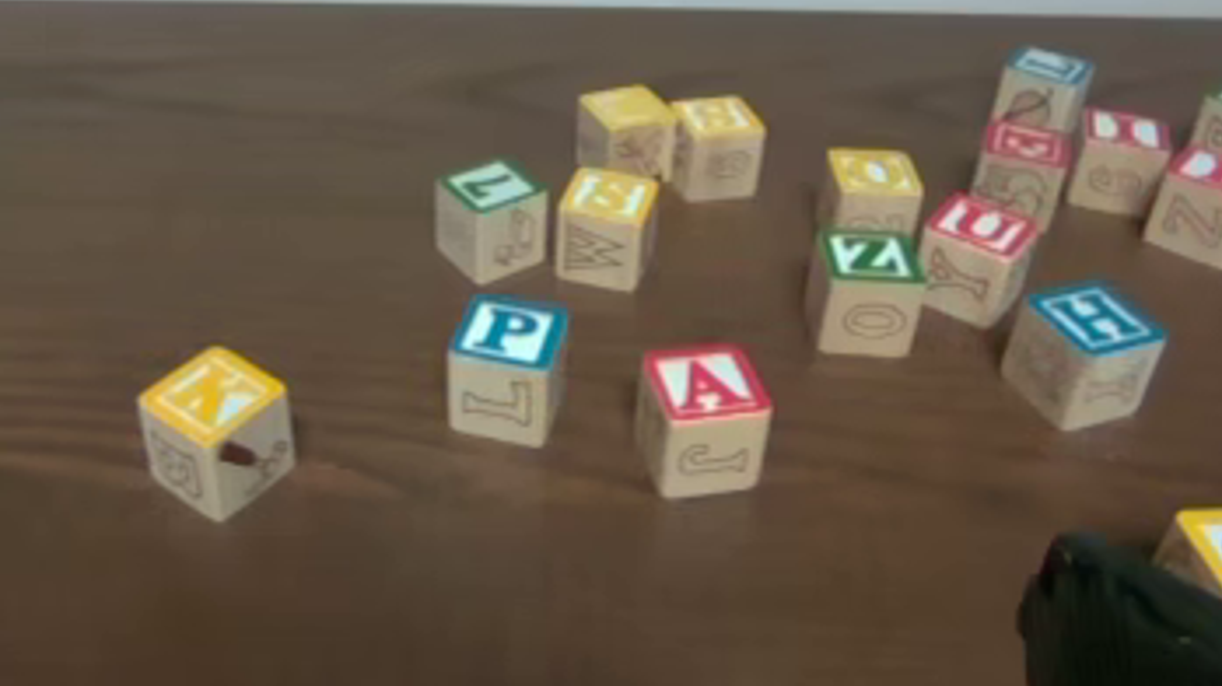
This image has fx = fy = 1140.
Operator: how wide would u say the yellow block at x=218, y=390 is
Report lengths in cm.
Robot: 2.8
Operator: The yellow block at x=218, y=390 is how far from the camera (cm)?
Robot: 31.6
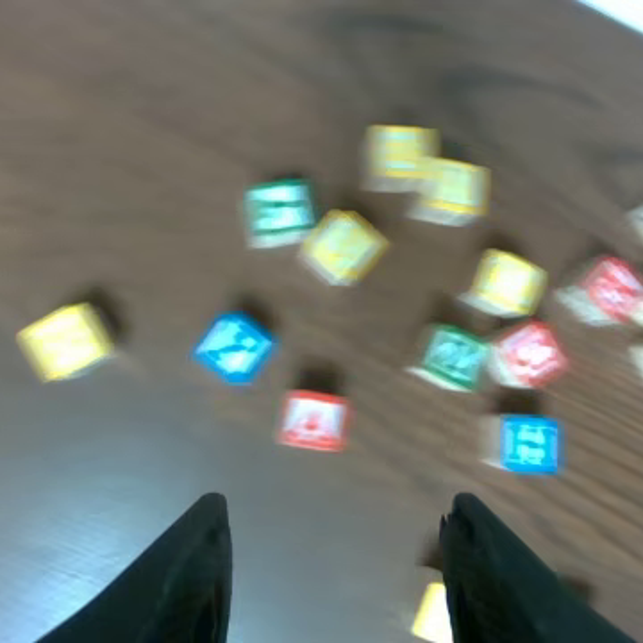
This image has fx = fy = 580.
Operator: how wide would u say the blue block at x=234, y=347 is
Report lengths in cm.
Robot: 3.4
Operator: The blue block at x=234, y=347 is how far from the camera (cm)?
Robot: 31.5
